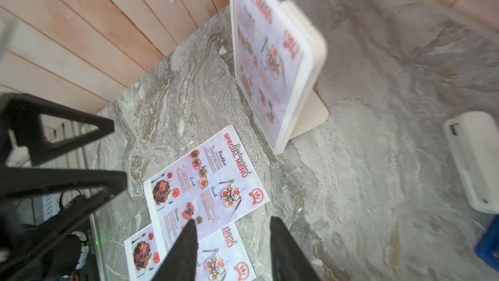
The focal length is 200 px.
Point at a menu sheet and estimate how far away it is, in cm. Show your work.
Position in the image: (208, 188)
Edge pixels: (151, 220), (250, 162)
Size in the image = √((250 − 151)² + (220 − 162)²) = 115 px
Real size ≈ 20.5 cm
Depth = focal length × real size ÷ size in the image = 200 × 20.5 ÷ 115 = 35.7 cm
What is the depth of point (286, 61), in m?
0.18
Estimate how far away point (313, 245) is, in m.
0.27
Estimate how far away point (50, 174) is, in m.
0.11
